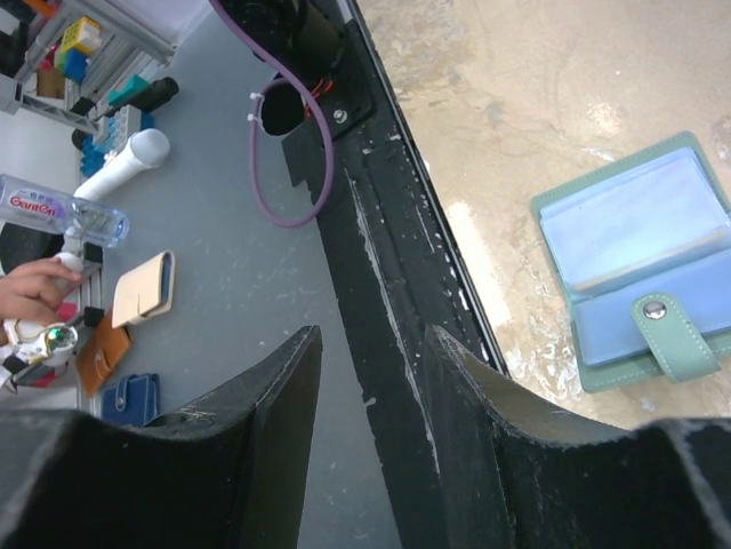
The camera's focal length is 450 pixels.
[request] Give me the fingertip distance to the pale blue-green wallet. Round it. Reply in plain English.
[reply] Straight-line range from the fingertips to the pale blue-green wallet: 21 centimeters.
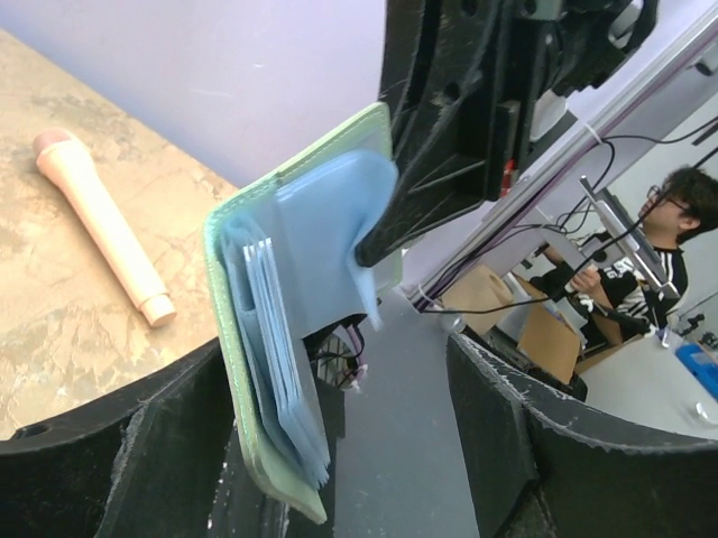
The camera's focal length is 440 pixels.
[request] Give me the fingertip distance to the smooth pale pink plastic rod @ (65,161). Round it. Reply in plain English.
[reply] Straight-line range from the fingertips to the smooth pale pink plastic rod: 42 centimeters.
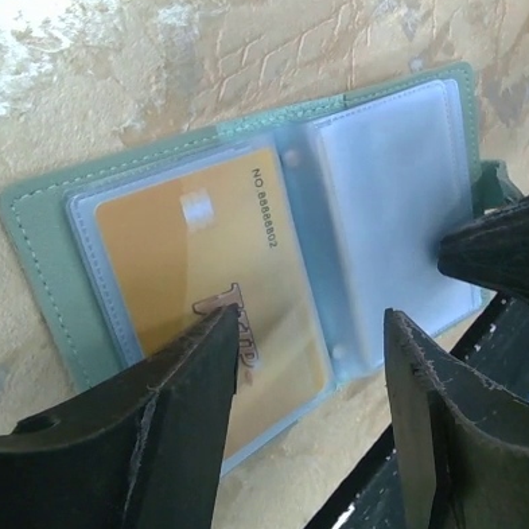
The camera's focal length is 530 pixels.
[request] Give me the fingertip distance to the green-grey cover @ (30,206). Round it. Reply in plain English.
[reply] Straight-line range from the fingertips to the green-grey cover: 8 centimeters.
